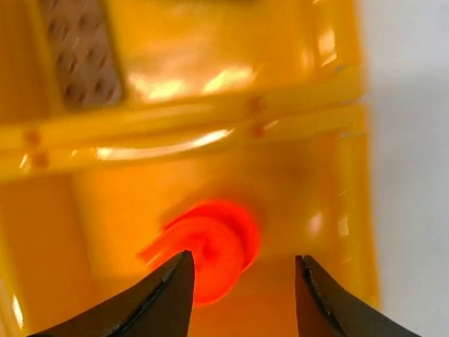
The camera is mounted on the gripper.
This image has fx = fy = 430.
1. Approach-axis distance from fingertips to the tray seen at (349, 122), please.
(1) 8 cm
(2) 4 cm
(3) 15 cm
1
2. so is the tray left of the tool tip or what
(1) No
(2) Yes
1
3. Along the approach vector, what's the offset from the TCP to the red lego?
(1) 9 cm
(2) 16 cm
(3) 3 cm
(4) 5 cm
4
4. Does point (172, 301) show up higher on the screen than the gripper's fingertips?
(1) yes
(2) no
2
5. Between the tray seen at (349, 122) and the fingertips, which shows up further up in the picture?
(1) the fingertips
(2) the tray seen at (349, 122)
2
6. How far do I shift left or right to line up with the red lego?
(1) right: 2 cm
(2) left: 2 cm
2
